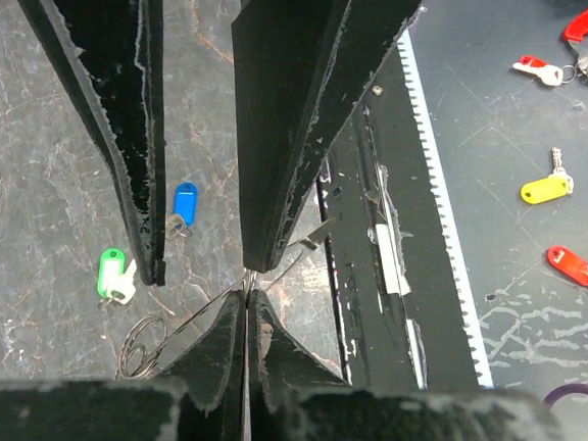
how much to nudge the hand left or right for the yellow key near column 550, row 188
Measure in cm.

30.4 cm right

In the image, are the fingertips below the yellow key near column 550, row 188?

yes

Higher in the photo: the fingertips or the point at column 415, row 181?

the point at column 415, row 181

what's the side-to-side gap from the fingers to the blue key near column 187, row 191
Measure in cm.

6.2 cm left

